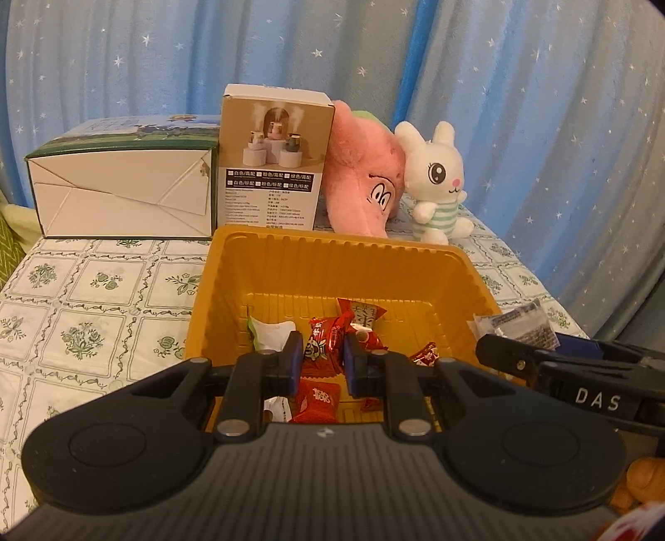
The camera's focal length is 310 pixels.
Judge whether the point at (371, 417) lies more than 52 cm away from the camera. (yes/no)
no
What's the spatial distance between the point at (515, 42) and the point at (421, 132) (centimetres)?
35.3
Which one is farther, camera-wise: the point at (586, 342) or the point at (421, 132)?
point at (421, 132)
